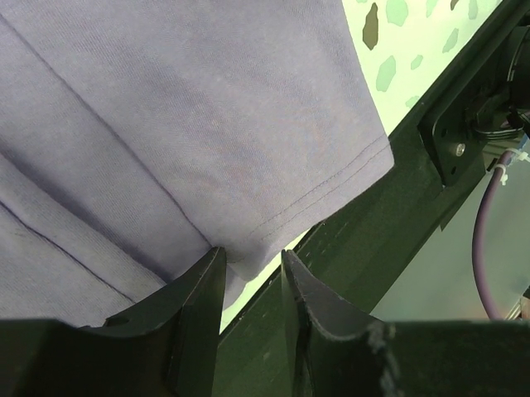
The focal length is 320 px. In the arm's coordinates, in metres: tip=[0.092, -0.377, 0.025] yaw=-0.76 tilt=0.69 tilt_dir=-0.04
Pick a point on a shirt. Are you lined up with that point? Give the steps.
Shirt: pixel (207, 99)
Going straight down, the gripper lands at: (244, 246)
Offset right in the image ≈ -0.012 m
Offset up in the image ≈ 0.067 m
Image right, in the arm's axes = (cos(yaw), sin(yaw)) = (cos(-0.76), sin(-0.76)) = (0.725, -0.689)
Image up, in the arm's axes = (-sin(yaw), cos(yaw)) = (0.689, 0.725)
Move = offset right * image right + offset up * image up = -0.012 * (0.725, -0.689) + 0.067 * (0.689, 0.725) = (0.037, 0.057) m
New position = tip + move = (0.092, -0.377) + (0.037, 0.057) = (0.129, -0.320) m
Length of the move = sqrt(0.037^2 + 0.057^2) = 0.068 m
Lined up (within 0.02 m)? 0.068 >= 0.02, so no
